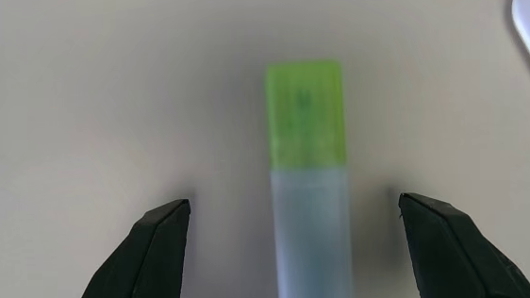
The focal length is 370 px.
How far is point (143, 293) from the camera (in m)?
0.083
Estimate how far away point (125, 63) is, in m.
0.141
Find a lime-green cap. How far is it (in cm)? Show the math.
Location: (307, 139)
Opposite edges: (301, 63), (309, 167)
Size in the image = sqrt((309 - 301)^2 + (167 - 63)^2) = 104 px
Real size ≈ 3.6 cm
Depth = focal length * real size / size in the image = 370 * 3.6 / 104 = 12.8 cm
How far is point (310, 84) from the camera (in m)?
0.127
